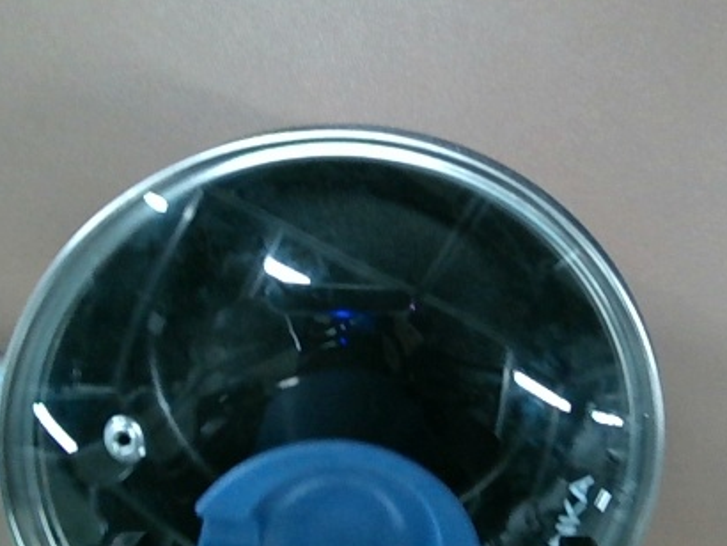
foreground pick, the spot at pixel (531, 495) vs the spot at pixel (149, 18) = the spot at pixel (531, 495)
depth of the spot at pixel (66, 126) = 9.5 inches
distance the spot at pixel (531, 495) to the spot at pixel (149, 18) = 7.6 inches
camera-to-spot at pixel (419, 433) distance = 6.6 inches
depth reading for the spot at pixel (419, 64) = 9.4 inches
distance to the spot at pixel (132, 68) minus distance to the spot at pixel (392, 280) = 2.3 inches
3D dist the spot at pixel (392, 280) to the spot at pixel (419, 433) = 1.5 inches
